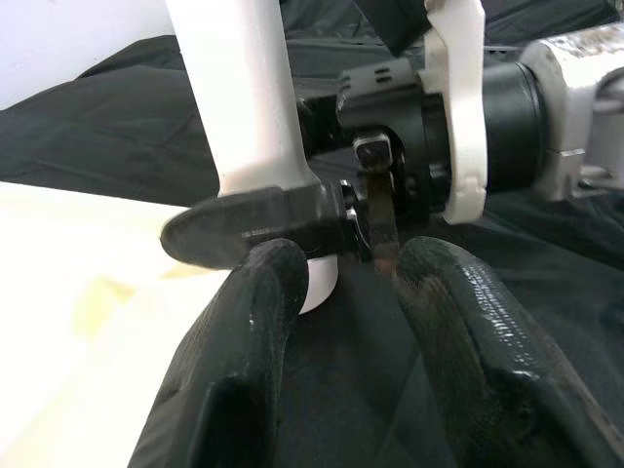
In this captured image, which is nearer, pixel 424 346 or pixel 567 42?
pixel 424 346

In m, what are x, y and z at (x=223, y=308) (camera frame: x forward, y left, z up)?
(0.068, 0.015, -0.012)

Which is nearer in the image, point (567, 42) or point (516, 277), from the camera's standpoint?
point (567, 42)

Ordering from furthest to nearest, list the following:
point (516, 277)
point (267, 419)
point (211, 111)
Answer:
point (516, 277), point (211, 111), point (267, 419)

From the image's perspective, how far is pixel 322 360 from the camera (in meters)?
0.194

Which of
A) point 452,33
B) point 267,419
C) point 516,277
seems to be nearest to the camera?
point 267,419

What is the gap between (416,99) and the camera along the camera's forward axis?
0.126m

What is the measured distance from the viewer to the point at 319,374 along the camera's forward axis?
0.623 ft

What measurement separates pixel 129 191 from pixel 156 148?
6.9 centimetres

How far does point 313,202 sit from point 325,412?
0.334ft

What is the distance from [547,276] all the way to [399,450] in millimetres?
124

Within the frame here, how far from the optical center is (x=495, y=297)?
66 mm

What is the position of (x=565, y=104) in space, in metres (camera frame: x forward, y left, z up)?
(0.119, -0.076, 0.039)

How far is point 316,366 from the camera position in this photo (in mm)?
193

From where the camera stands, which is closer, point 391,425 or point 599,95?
point 599,95

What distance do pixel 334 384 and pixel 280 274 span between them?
4.74 inches

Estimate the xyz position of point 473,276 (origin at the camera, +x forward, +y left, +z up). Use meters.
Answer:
(0.071, -0.028, -0.007)

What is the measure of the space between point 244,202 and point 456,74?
0.247 feet

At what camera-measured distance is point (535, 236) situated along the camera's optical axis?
233 millimetres

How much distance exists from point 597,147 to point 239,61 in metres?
0.123

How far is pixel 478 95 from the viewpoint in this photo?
116 millimetres

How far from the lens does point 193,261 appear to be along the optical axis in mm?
147

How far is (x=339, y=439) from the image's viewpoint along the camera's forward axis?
0.551ft
